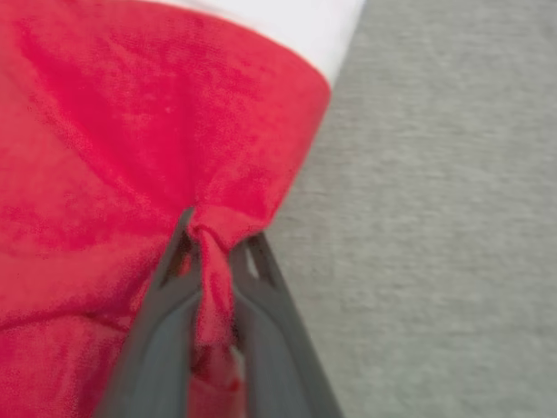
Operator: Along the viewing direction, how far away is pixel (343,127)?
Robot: Around 13.8 cm.
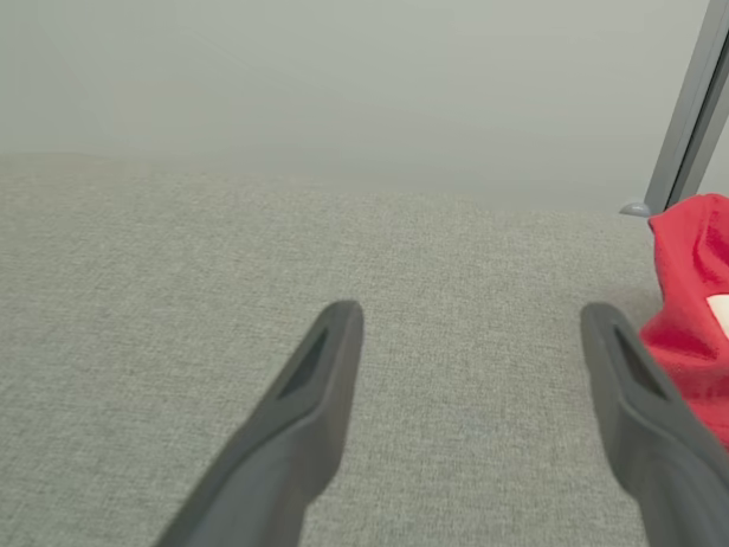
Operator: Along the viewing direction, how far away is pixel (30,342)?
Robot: Around 27.8 cm.
